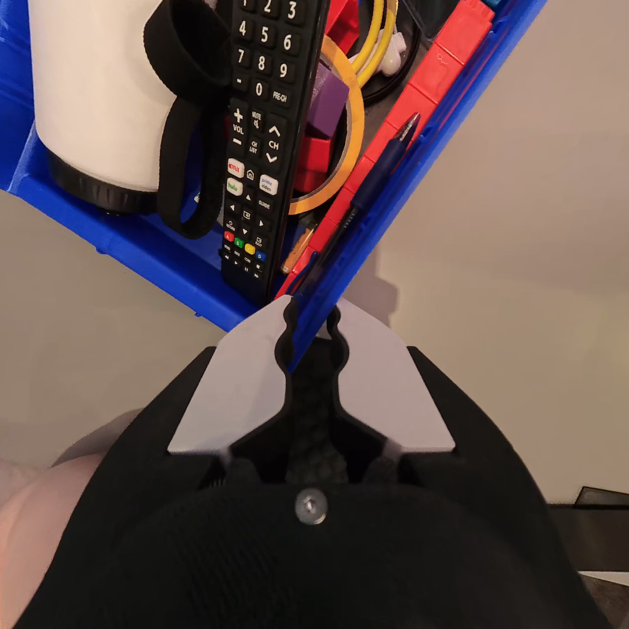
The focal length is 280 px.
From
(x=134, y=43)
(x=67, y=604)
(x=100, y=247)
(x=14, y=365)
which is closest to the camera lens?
(x=67, y=604)

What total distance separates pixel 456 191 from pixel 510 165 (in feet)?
0.13

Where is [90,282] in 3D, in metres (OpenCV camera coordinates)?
(-0.192, -0.028, 0.237)

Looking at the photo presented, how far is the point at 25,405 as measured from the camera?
0.27 meters

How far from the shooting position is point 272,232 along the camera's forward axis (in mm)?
149

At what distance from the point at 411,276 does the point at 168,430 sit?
0.631 feet

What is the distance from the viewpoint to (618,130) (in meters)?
0.18

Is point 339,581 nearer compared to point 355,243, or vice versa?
point 339,581

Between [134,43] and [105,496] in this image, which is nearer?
[105,496]

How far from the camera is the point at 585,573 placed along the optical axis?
11.07 inches

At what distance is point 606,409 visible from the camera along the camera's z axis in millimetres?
229

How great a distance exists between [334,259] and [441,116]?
0.08 m

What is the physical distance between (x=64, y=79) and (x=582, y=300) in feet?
1.12

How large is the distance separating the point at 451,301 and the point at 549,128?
0.13 m

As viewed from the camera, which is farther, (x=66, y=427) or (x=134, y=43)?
(x=66, y=427)

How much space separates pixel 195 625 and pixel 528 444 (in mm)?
290

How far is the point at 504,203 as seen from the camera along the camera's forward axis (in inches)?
7.78

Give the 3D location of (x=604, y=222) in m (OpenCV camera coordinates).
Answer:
(0.206, -0.066, 0.194)

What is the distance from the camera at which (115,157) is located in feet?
0.48

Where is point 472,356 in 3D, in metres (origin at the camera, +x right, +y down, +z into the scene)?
(0.128, 0.033, 0.222)

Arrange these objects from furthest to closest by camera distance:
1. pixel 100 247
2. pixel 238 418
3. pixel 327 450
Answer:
pixel 327 450 > pixel 100 247 > pixel 238 418

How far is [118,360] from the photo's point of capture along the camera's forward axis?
9.85 inches

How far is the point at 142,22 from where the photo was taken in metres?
0.12
